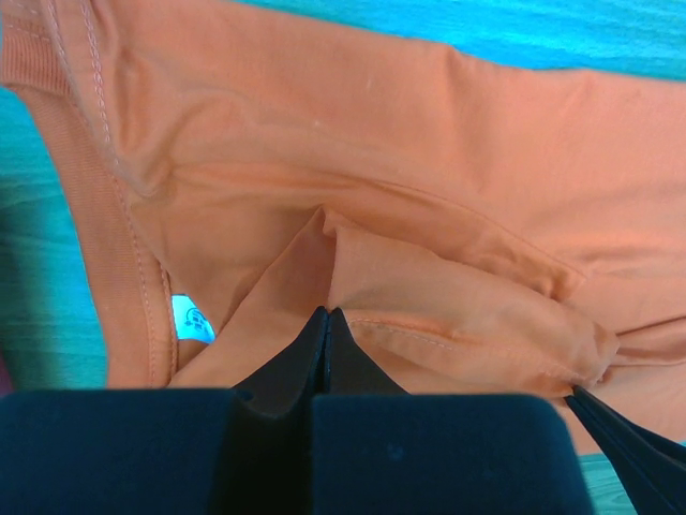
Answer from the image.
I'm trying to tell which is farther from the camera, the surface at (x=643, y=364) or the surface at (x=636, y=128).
Probably the surface at (x=643, y=364).

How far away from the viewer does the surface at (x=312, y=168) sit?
0.163 metres from the camera.

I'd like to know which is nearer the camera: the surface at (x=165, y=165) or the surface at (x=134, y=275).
The surface at (x=165, y=165), I think.

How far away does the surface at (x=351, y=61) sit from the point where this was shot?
0.157 metres from the camera.

